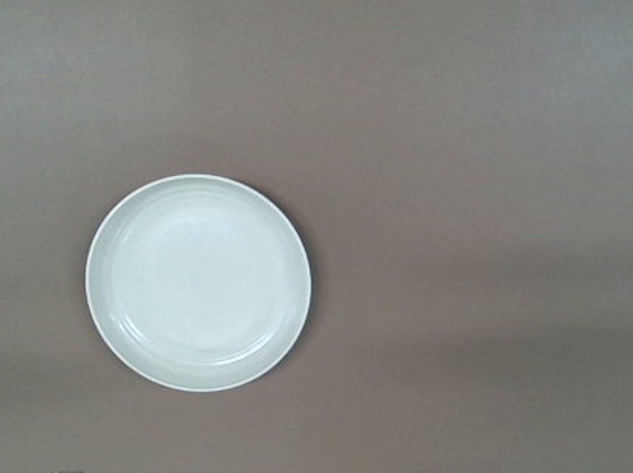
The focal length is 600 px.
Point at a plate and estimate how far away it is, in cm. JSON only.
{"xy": [196, 265], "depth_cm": 53.9}
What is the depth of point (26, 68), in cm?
50.3
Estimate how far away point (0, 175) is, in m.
0.524
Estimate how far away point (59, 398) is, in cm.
57.4
